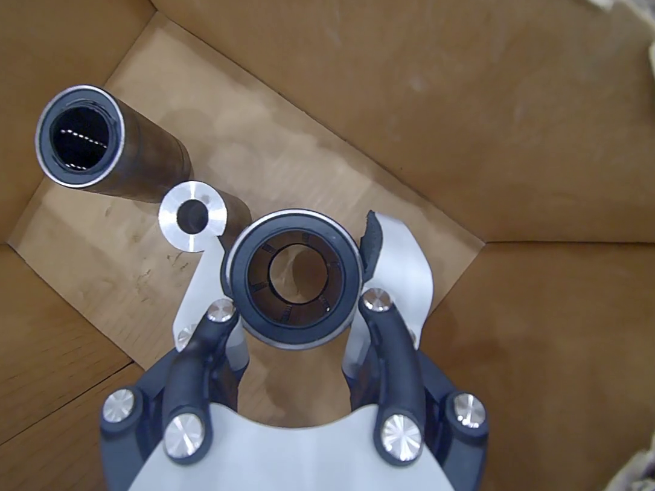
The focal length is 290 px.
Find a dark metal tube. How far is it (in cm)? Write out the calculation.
Location: (94, 144)
Edges: (86, 190), (137, 112)
Size in pixels = sqrt((137 - 86)^2 + (190 - 112)^2) = 93 px
Physical size: about 4.7 cm
Distance from the camera = focal length * physical size / size in pixels = 290 * 4.7 / 93 = 14.7 cm
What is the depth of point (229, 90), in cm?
19.9
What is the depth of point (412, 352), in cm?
6.9
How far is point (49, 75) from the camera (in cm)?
17.0
